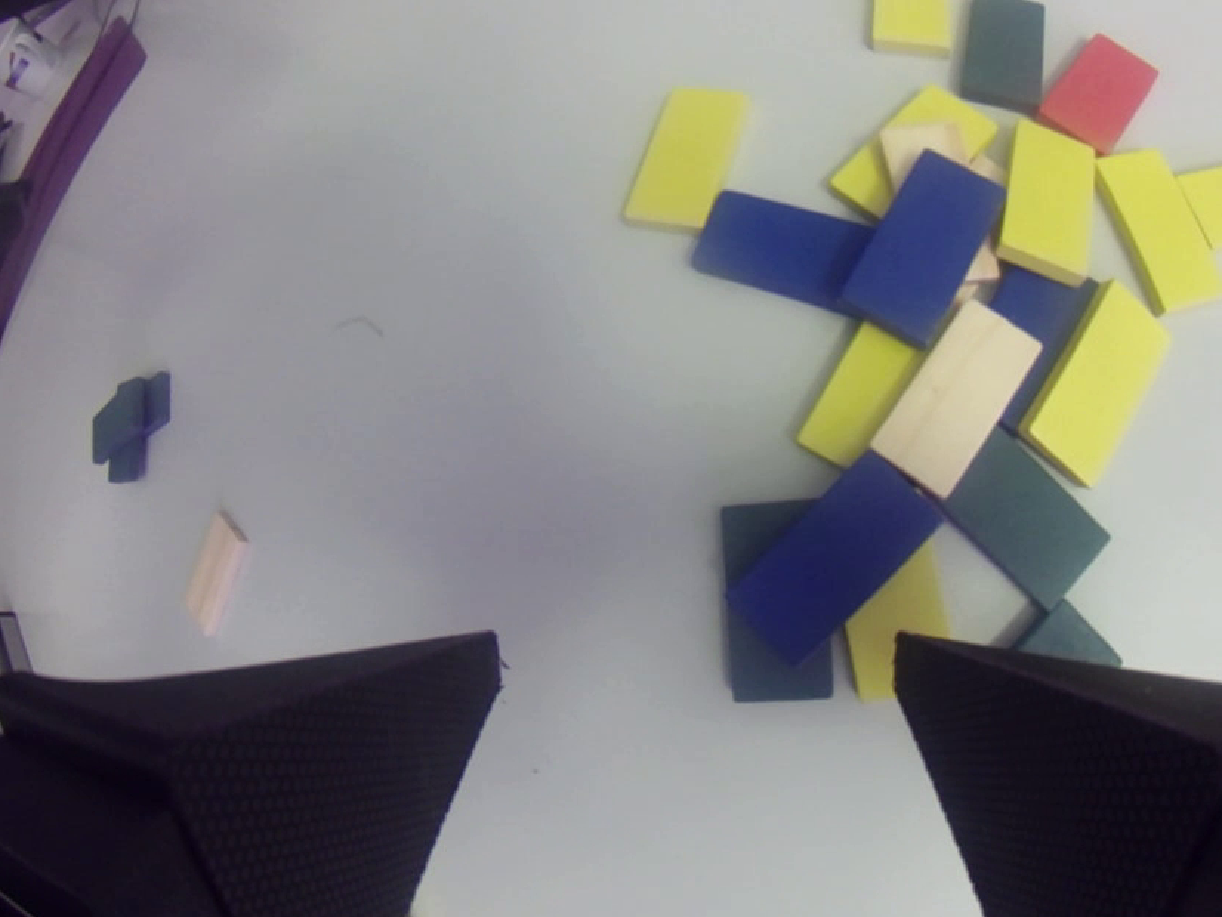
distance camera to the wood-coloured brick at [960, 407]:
13 cm
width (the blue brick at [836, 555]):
2 cm
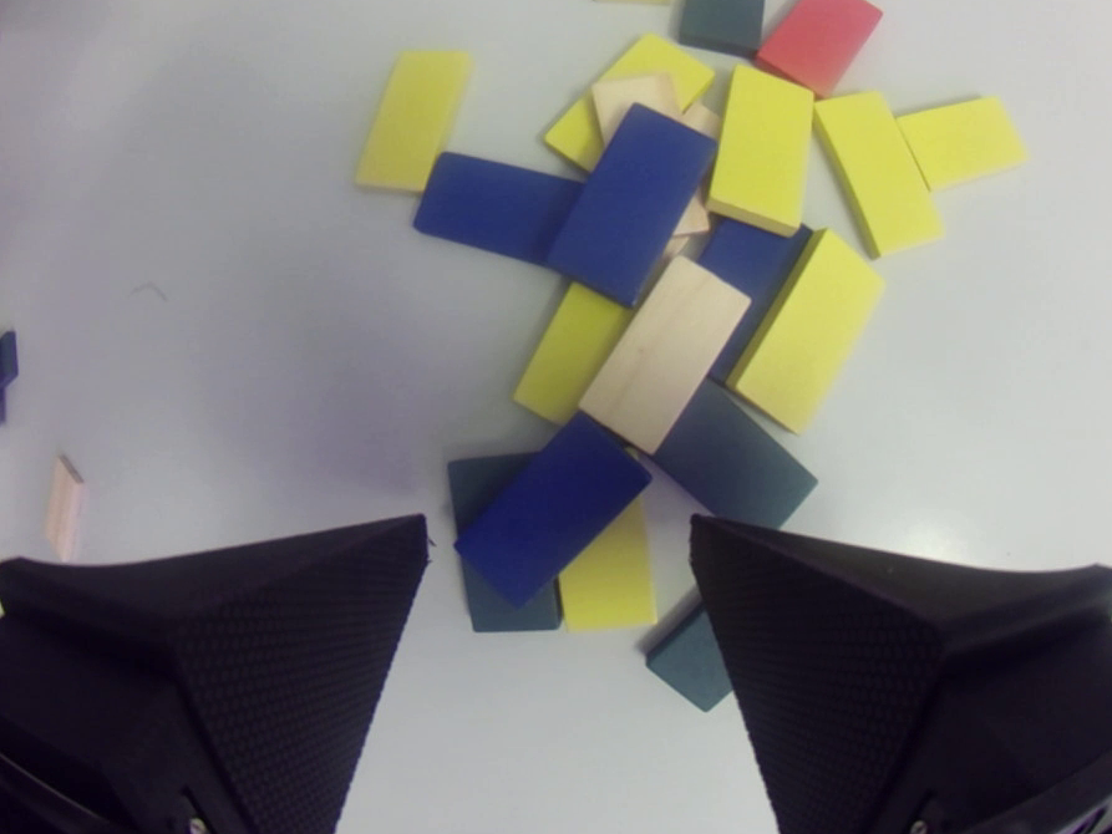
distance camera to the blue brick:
12 cm
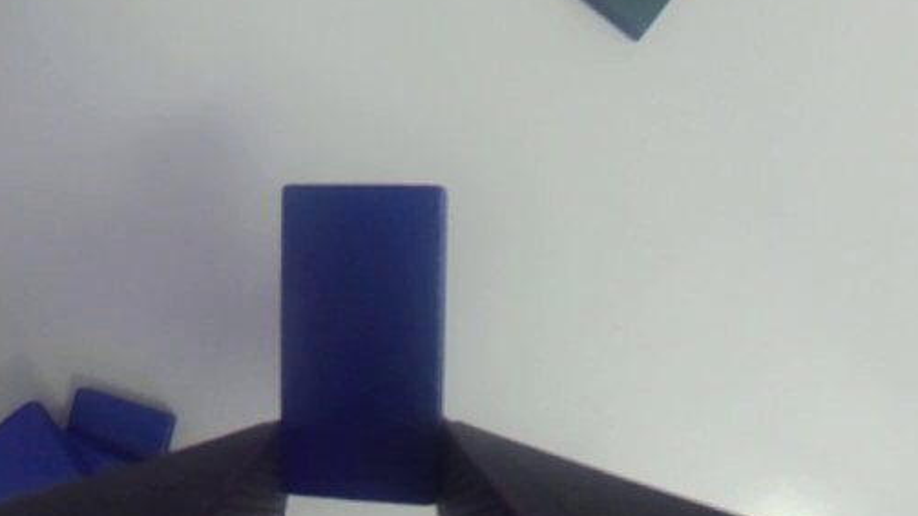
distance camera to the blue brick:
12 cm
